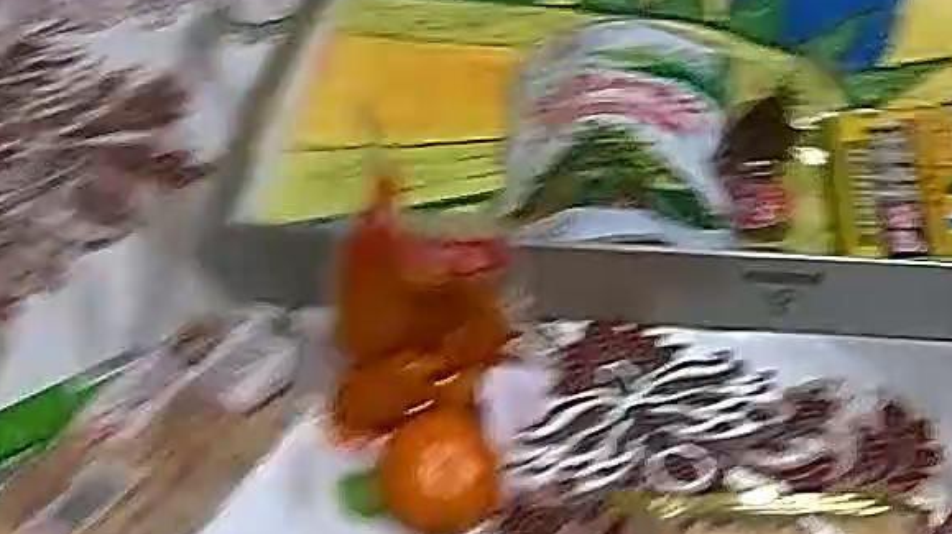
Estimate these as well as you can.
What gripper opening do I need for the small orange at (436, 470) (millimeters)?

~32 mm.

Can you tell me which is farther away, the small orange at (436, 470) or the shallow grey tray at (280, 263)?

The shallow grey tray.

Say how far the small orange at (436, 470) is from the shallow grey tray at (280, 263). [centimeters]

~10.5 cm.

